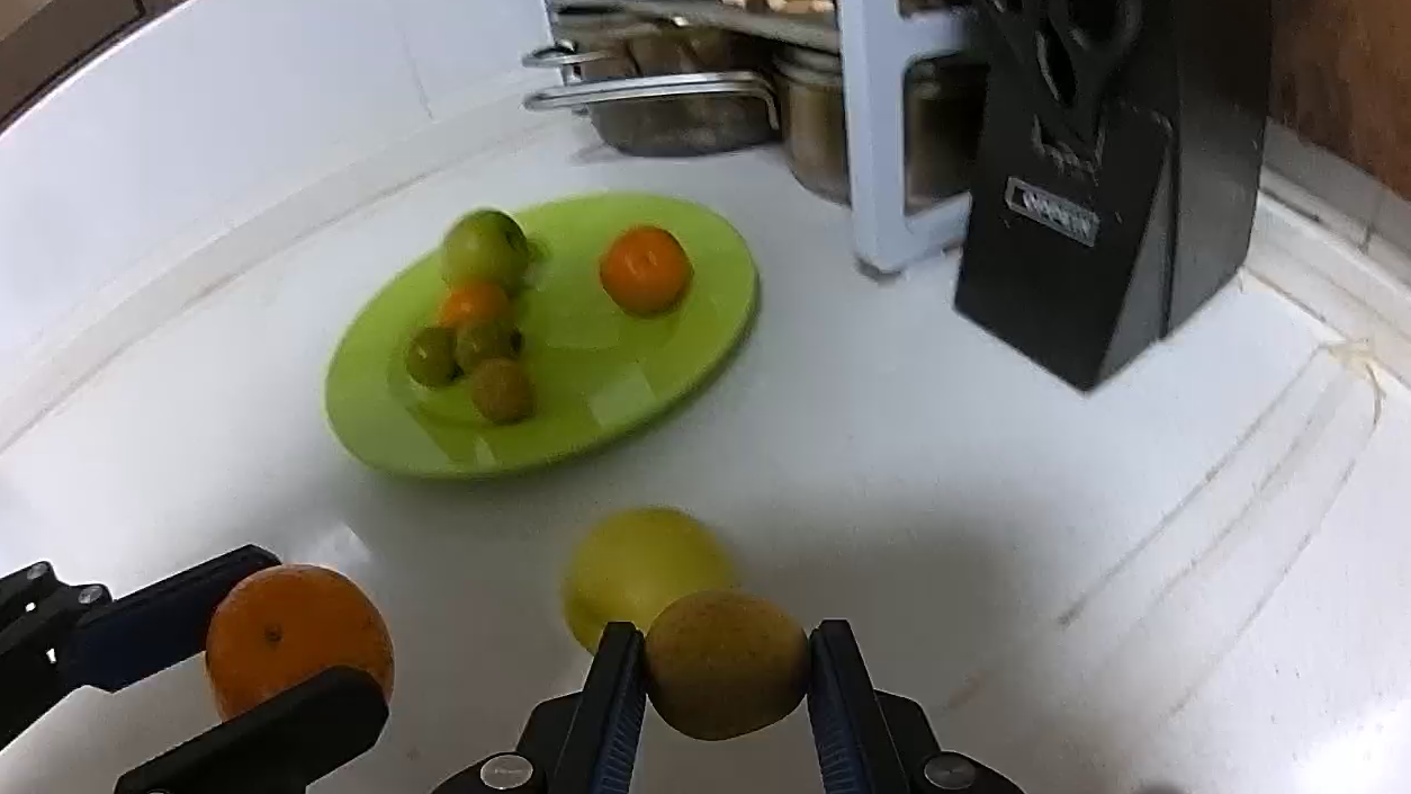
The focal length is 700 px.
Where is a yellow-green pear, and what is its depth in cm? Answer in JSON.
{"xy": [644, 564], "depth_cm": 18.0}
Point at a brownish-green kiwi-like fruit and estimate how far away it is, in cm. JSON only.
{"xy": [728, 677], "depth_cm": 10.7}
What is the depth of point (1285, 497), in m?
0.209
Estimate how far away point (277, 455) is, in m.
0.305
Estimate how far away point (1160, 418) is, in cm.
24.6
